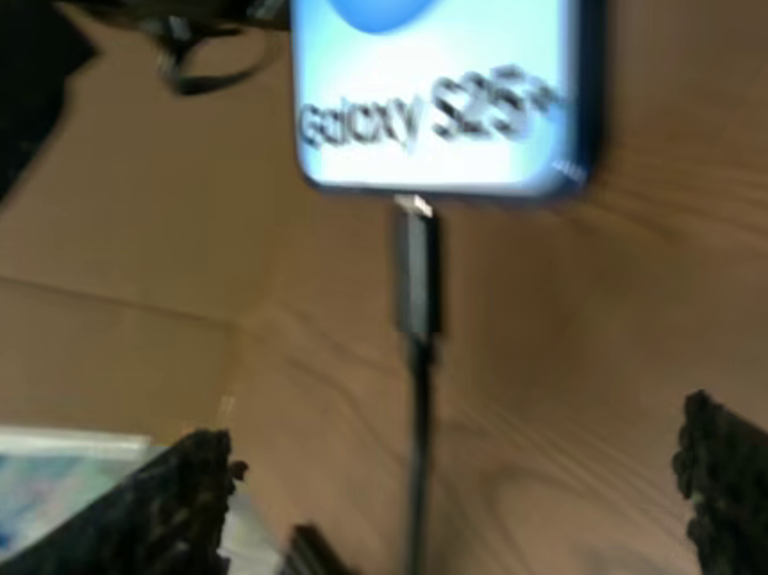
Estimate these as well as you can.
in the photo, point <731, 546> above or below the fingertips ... Below.
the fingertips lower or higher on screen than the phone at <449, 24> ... Lower.
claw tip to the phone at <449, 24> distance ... 68mm.
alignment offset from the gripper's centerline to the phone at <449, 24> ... 3mm to the right and 66mm up.
